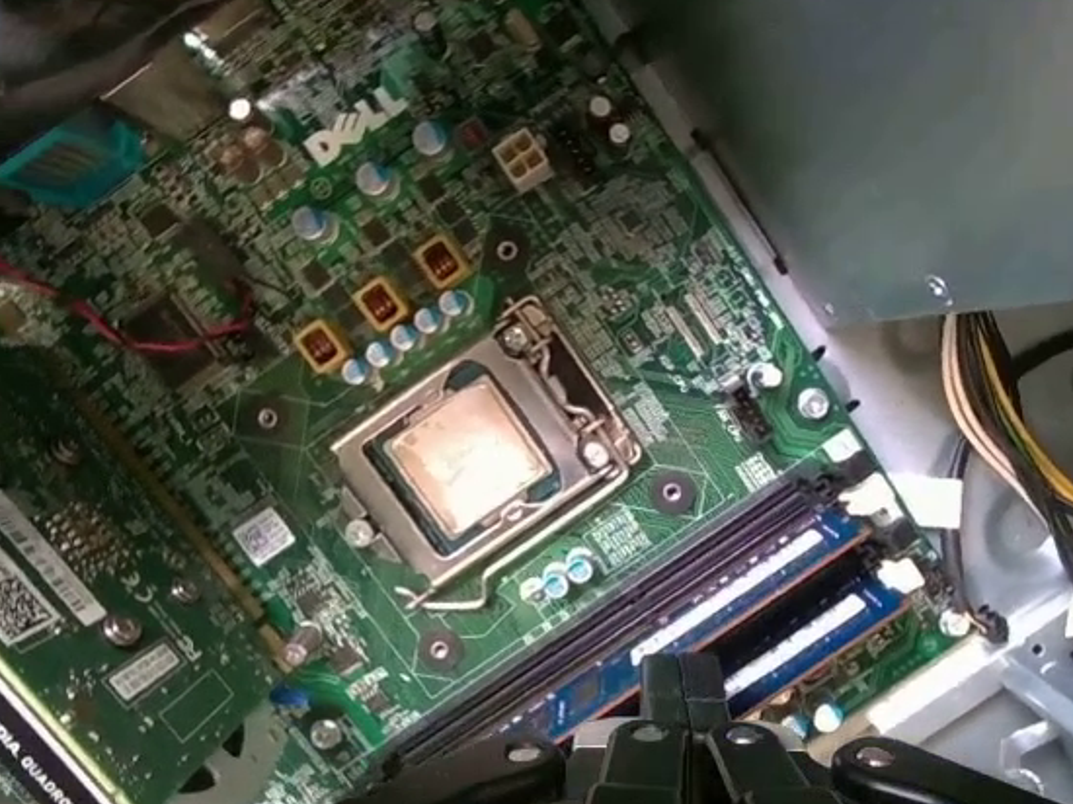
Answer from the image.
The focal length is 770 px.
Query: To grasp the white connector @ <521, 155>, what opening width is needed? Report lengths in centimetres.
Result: 1.1 cm
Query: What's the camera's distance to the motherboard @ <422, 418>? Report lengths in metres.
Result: 0.194 m
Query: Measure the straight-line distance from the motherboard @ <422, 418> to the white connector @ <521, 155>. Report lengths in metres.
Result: 0.068 m
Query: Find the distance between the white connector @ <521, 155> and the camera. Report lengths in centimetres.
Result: 18.0 cm
